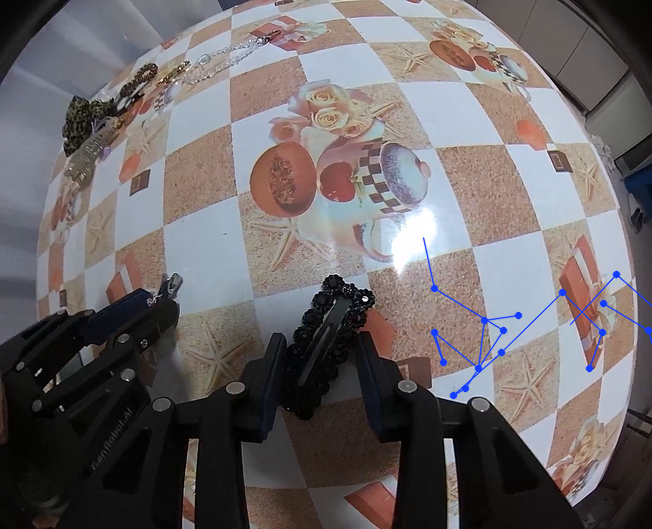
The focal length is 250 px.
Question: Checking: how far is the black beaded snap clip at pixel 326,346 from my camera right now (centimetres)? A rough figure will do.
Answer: 12 cm

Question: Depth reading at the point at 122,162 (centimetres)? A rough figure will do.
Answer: 17 cm

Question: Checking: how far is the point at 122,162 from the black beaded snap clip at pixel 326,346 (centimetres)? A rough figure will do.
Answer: 26 cm

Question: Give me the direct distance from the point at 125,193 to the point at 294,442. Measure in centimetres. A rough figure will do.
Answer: 24 cm

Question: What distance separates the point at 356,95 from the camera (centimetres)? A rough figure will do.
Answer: 14 cm

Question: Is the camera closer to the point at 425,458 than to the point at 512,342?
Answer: yes

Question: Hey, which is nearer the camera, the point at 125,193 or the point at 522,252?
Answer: the point at 522,252

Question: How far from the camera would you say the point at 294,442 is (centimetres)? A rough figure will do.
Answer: 13 cm

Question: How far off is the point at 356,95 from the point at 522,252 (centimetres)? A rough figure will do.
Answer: 15 cm

